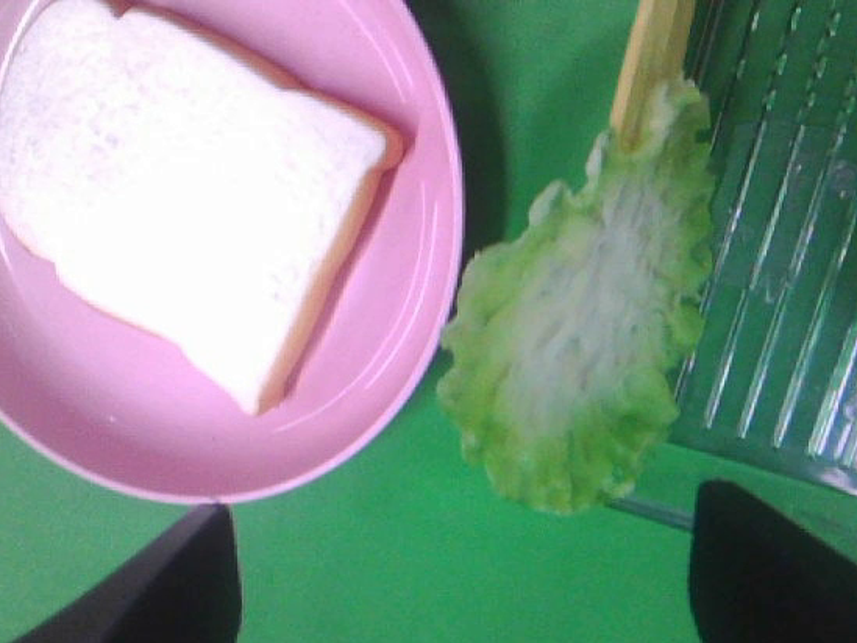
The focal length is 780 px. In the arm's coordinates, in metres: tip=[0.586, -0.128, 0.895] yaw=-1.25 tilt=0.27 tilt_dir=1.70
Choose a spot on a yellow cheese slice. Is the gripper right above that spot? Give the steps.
Yellow cheese slice: pixel (654, 56)
Going straight down, the gripper lands at: (523, 383)
Offset right in the image ≈ 0.023 m
Offset up in the image ≈ 0.076 m
Image right, in the arm's axes = (cos(yaw), sin(yaw)) = (cos(-1.25), sin(-1.25)) = (0.315, -0.949)
Image up, in the arm's axes = (-sin(yaw), cos(yaw)) = (0.949, 0.315)
Move = offset right * image right + offset up * image up = 0.023 * (0.315, -0.949) + 0.076 * (0.949, 0.315) = (0.079, 0.002) m
Goal = tip + move = (0.586, -0.128) + (0.079, 0.002) = (0.665, -0.126) m
Length of the move = sqrt(0.079^2 + 0.002^2) = 0.079 m
Lined up (within 0.02 m)? 0.079 >= 0.02, so no
